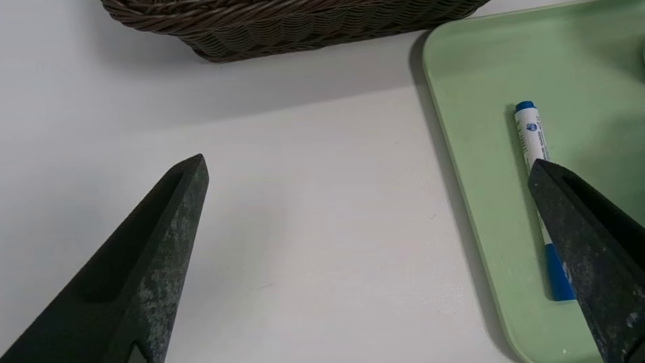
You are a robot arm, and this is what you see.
(1) Now determine: point [229, 349] or point [113, 330], which is farther from the camera?
Solution: Point [229, 349]
(2) Tell me if point [5, 197] is nearer to the camera than 6 inches. Return a boolean.
Solution: False
(3) How much farther away does point [576, 44] sit than point [234, 25]? Roughly is fine. Say it as you would aloud.
Solution: Four inches
(4) Estimate how far point [113, 330] lies from point [576, 44] in the physical scene. Roughly is fine. Say it as you would aloud.
Solution: Sixteen inches
(5) Which is farther out, point [360, 327] or point [547, 84]?
Solution: Point [547, 84]
